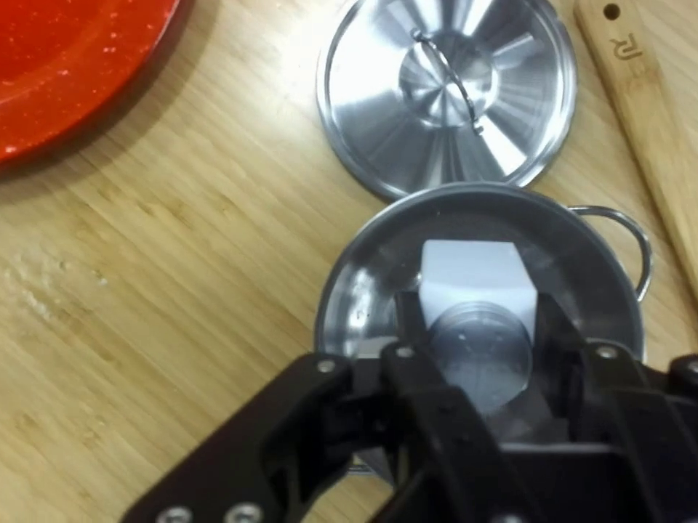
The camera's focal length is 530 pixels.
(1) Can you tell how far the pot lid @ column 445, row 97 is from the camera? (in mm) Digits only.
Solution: 250
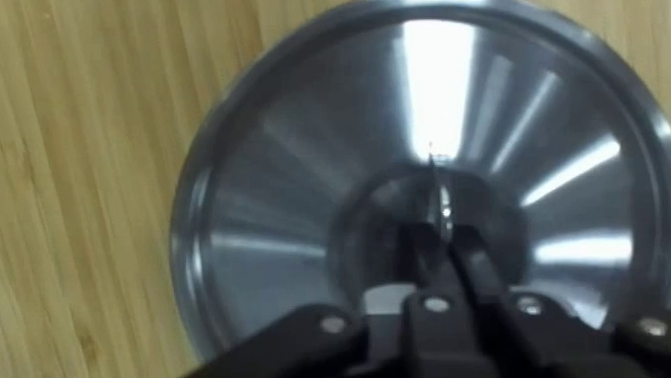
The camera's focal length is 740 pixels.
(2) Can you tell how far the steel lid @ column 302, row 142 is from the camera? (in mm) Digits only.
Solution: 169
